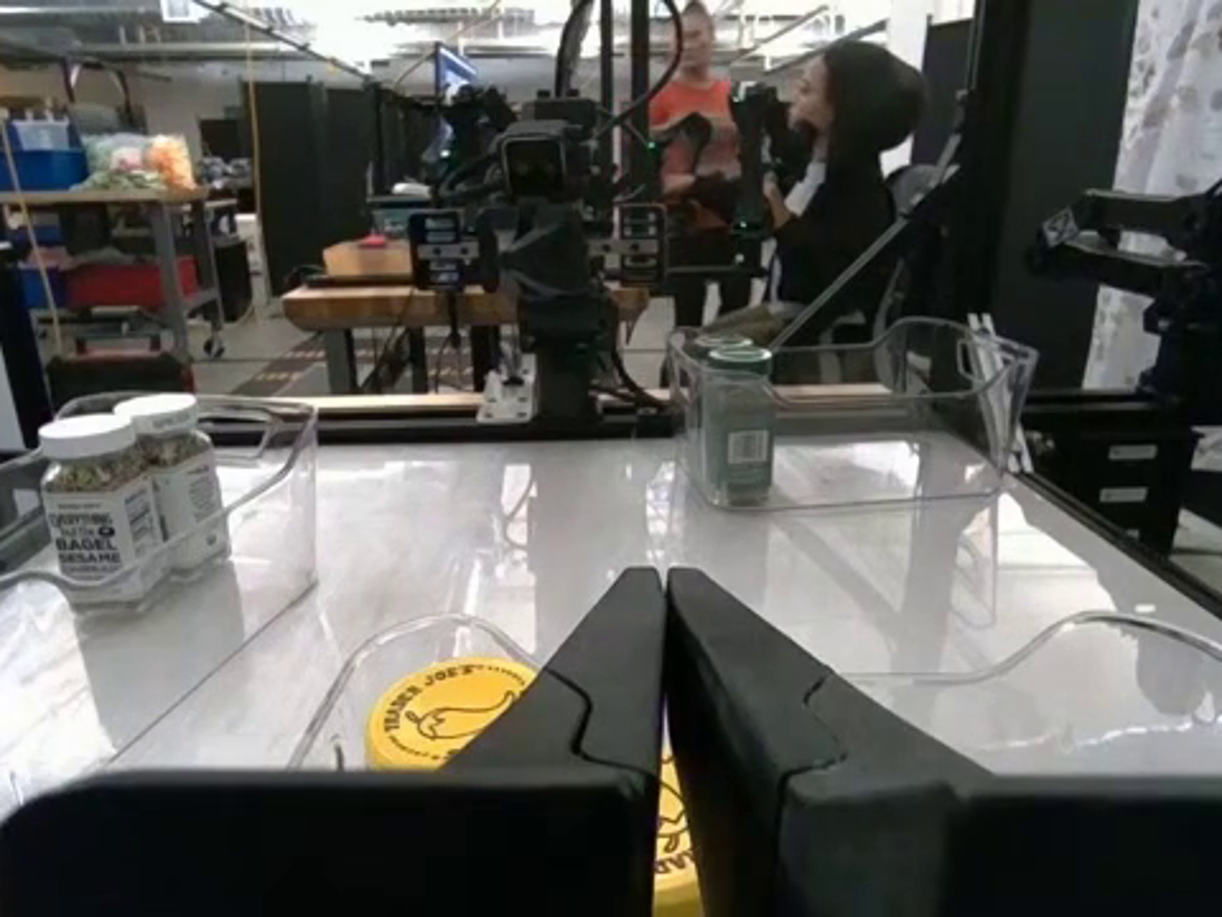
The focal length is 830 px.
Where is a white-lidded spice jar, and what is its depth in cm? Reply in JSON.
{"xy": [98, 497], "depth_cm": 44.7}
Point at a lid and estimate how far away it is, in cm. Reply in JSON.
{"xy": [92, 434], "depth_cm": 44.9}
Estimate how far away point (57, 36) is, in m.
3.979
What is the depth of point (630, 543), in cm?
56.6
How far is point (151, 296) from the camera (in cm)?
401.4
